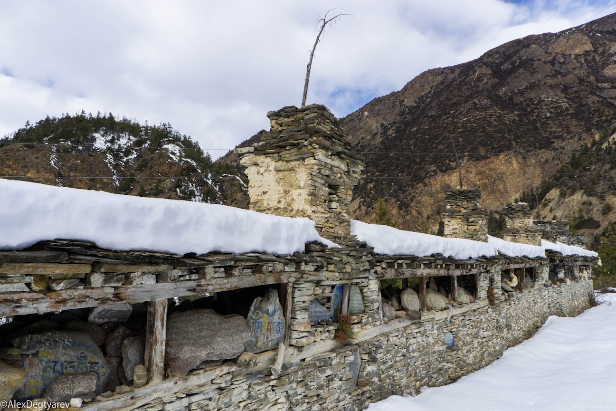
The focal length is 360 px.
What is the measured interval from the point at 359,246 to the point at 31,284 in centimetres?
463

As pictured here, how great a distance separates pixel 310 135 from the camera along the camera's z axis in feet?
19.9

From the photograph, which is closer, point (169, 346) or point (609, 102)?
point (169, 346)

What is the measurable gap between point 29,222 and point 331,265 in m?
4.04

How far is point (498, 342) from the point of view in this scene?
11.1 m

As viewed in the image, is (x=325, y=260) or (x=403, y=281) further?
(x=403, y=281)

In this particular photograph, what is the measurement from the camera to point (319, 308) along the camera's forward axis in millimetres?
5668

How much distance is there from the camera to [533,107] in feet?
179

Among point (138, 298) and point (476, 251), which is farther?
point (476, 251)

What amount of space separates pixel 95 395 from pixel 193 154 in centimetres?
3786

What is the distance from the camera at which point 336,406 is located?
18.8 ft

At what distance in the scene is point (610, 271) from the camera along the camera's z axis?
30391mm

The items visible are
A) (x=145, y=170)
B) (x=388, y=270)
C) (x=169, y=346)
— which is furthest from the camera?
(x=145, y=170)

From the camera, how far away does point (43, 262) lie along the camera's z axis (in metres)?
2.75

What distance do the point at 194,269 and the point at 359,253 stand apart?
124 inches

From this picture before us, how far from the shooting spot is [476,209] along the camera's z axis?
12.6 metres

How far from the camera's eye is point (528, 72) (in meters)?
61.0

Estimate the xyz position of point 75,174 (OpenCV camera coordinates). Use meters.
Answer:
(-19.63, -2.60, 30.48)

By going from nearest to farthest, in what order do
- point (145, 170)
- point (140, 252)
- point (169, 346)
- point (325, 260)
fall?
point (140, 252) < point (169, 346) < point (325, 260) < point (145, 170)

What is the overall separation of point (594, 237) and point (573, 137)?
720 inches

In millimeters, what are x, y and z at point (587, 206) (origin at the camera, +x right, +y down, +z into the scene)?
(31438, 160, 40625)

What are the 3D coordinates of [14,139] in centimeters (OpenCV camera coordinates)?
(-2951, -659, 3634)

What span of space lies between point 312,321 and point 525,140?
174 ft
